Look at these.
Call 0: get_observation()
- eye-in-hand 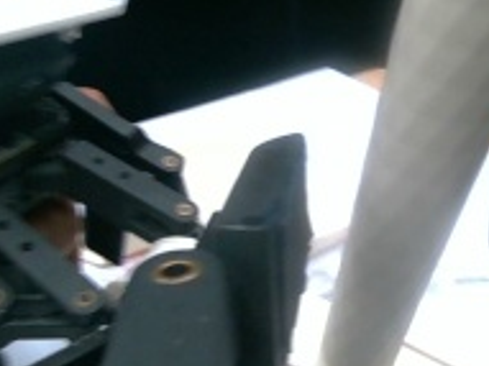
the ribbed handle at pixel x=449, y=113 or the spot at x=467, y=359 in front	the ribbed handle at pixel x=449, y=113
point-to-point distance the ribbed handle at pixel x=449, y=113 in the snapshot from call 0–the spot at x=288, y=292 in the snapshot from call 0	3.7 cm
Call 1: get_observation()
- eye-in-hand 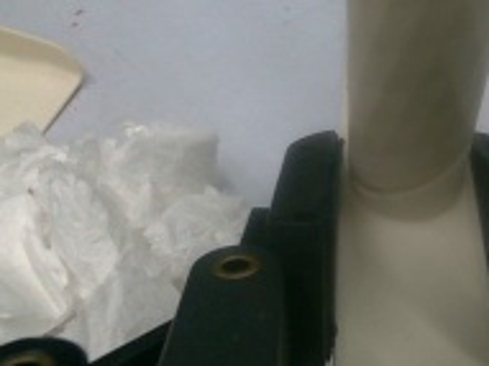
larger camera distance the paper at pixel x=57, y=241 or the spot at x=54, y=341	the paper at pixel x=57, y=241
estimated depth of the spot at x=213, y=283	7.2 cm
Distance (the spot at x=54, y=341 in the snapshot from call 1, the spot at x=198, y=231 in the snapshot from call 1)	13.7 cm
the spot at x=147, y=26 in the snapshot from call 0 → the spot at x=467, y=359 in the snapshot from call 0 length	99.1 cm
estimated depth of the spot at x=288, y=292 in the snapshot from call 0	8.3 cm
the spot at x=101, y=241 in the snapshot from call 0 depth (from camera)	23.9 cm
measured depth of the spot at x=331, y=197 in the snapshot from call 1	8.6 cm
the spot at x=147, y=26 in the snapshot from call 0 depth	115.1 cm
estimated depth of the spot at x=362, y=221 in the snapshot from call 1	9.5 cm
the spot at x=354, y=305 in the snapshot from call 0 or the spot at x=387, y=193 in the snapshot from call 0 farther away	the spot at x=354, y=305 in the snapshot from call 0
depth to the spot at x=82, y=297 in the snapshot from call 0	17.7 cm
